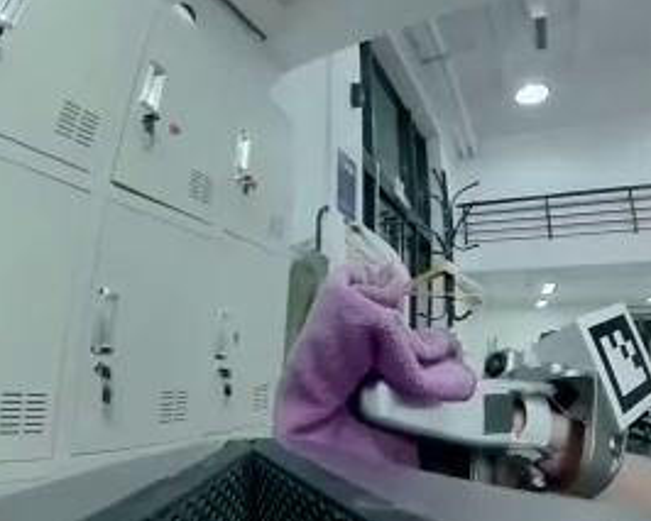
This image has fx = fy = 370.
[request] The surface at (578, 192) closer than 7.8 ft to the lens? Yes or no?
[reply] no
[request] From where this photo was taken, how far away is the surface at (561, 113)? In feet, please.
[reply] 19.6
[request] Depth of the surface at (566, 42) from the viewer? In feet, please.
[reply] 15.2
